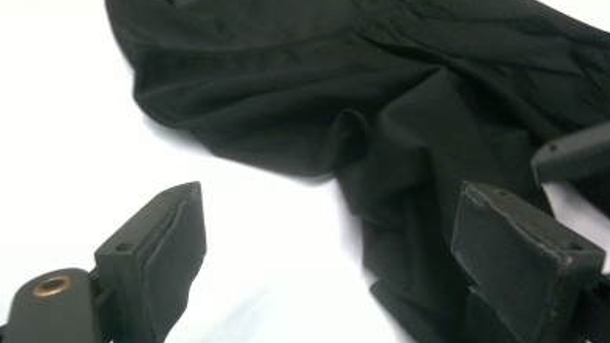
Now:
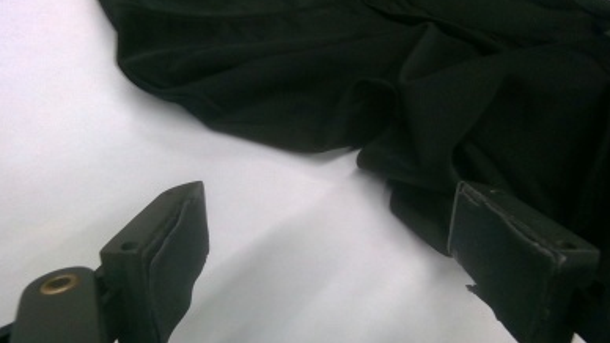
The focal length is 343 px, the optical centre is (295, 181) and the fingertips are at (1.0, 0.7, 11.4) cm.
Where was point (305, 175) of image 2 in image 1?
[301, 194]
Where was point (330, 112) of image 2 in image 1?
[323, 139]
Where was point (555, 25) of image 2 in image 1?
[535, 51]
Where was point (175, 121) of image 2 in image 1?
[185, 149]
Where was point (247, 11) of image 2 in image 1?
[251, 46]
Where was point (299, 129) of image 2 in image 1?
[294, 155]
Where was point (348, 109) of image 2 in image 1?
[337, 136]
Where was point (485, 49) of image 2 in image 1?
[468, 77]
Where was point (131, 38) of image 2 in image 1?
[147, 75]
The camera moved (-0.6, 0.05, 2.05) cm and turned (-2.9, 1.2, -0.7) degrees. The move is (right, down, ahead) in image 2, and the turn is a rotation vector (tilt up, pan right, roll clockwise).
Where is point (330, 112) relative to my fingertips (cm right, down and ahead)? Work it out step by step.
Match in image 1: (323, 139)
Lens distortion: small, but there's too little parallax to triangulate reliably
Depth ≈ 16.0 cm
Right of the camera = (x − centre x) × depth ÷ focal length = (330 − 295) × 16.0 ÷ 343 = 1.6 cm
Down from the camera = (y − centre y) × depth ÷ focal length = (112 − 181) × 16.0 ÷ 343 = -3.2 cm
Offset = (right, down, depth) − fingertips = (1.6, -3.2, 16.0) − (1.0, 0.7, 11.4) = (0.6, -3.9, 4.6) cm
Between the fingers? no
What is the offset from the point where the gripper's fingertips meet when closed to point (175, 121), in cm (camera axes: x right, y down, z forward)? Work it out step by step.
Match in image 1: (185, 149)
Lens distortion: small
With the camera's turn undone = (185, 149) rotated by (2.9, -1.2, 0.7) degrees = (177, 130)
Shift in y = 130 − 121 = 9 px, too small to triangulate
Depth ≈ 16.5 cm
Right of the camera = (x − centre x) × depth ÷ focal length = (175 − 295) × 16.5 ÷ 343 = -5.8 cm
Down from the camera = (y − centre y) × depth ÷ focal length = (121 − 181) × 16.5 ÷ 343 = -2.9 cm
Offset = (right, down, depth) − fingertips = (-5.8, -2.9, 16.5) − (1.0, 0.7, 11.4) = (-6.8, -3.6, 5.1) cm
Between the fingers? no
